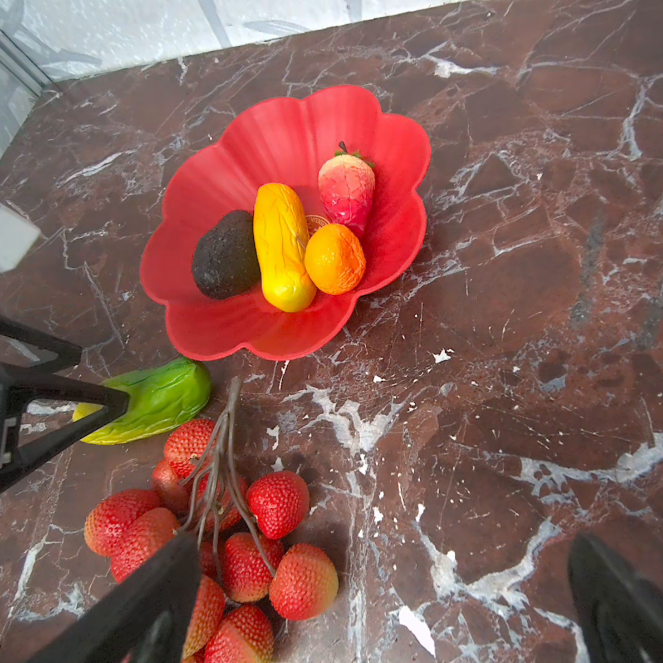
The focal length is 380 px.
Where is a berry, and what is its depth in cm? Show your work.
Location: (280, 503)
Edge pixels: (266, 475), (294, 528)
Size in the image = √((294 - 266)² + (528 - 475)²) = 60 px
Actual size ≈ 3.6 cm
Distance = focal length × actual size / size in the image = 380 × 3.6 / 60 = 22.8 cm
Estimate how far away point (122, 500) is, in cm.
23.5
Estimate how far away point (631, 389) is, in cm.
23.8
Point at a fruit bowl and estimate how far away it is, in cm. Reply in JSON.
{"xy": [206, 342], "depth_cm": 28.8}
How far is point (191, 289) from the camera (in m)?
0.326
